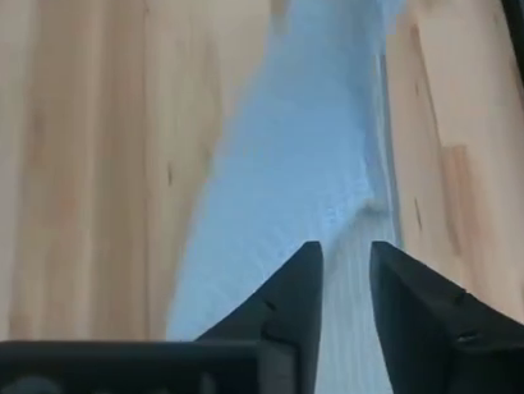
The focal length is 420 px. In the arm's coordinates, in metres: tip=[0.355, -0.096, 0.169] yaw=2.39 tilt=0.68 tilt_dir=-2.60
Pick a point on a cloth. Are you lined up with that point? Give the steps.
Cloth: at (304, 145)
Spot straight below the gripper: (263, 287)
Error right in the image ≈ 0.025 m
Error up in the image ≈ 0.100 m
Image right, in the arm's axes = (cos(yaw), sin(yaw)) = (cos(2.39), sin(2.39)) = (-0.731, 0.683)
Image up, in the arm's axes = (-sin(yaw), cos(yaw)) = (-0.683, -0.731)
Move = error right × image right + error up × image up = 0.025 × (-0.731, 0.683) + 0.100 × (-0.683, -0.731) = (-0.087, -0.056) m
Target = tip + move = (0.355, -0.096) + (-0.087, -0.056) = (0.268, -0.152) m
Distance to move = √((-0.087)² + (-0.056)²) = 0.103 m
Lined up (within 0.02 m)? 0.103 ≥ 0.02, so no
